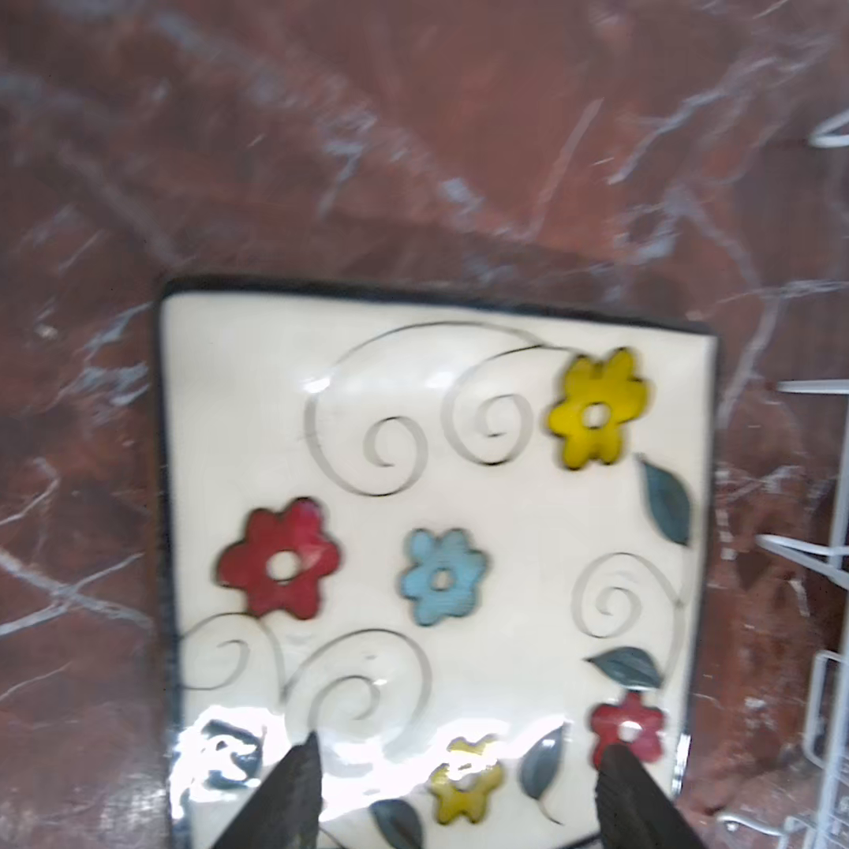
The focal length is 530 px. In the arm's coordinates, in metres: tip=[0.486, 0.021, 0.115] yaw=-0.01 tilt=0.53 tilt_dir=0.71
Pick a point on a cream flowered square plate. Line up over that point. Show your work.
Cream flowered square plate: pixel (443, 491)
Spot straight below the gripper: (339, 595)
Offset right in the image ≈ 0.038 m
Offset up in the image ≈ 0.031 m
Image right, in the arm's axes = (cos(yaw), sin(yaw)) = (cos(-0.01), sin(-0.01)) = (1.000, -0.010)
Image up, in the arm's axes = (-sin(yaw), cos(yaw)) = (0.010, 1.000)
Move = offset right × image right + offset up × image up = 0.038 × (1.000, -0.010) + 0.031 × (0.010, 1.000) = (0.038, 0.031) m
Target = tip + move = (0.486, 0.021) + (0.038, 0.031) = (0.524, 0.052) m
Distance to move = √(0.038² + 0.031²) = 0.049 m
Lined up before the move (within 0.02 m)? 0.049 ≥ 0.02, so no
